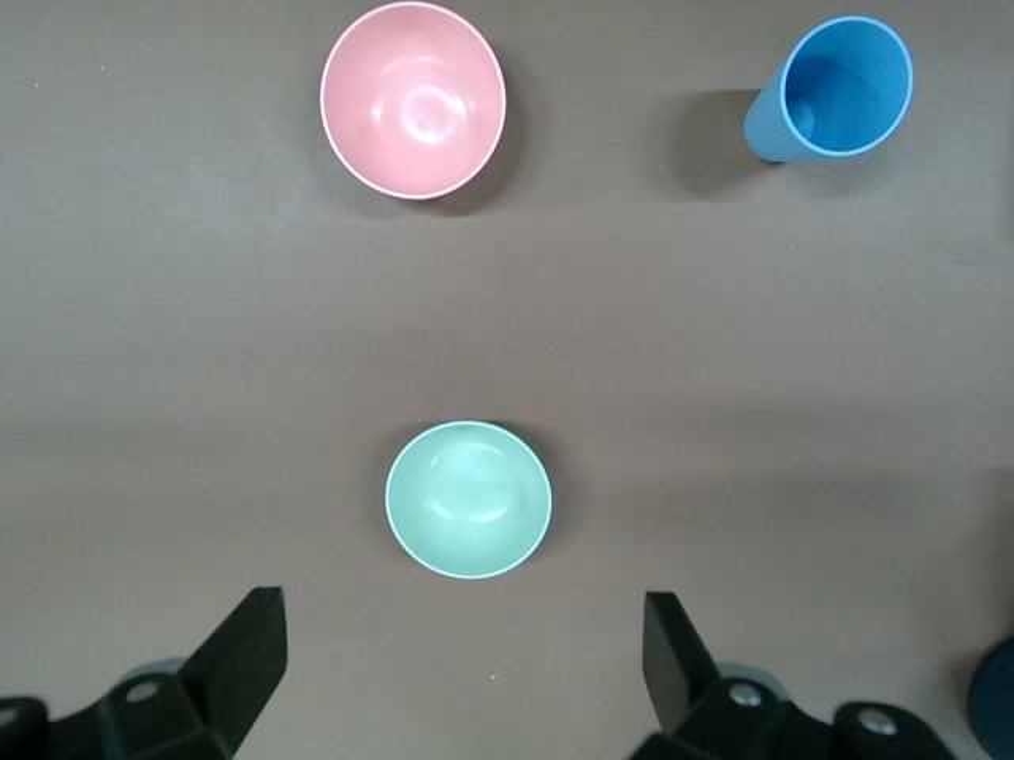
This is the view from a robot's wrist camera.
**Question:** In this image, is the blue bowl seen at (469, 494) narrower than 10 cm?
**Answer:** No

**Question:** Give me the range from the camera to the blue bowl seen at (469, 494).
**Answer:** 54.5 cm

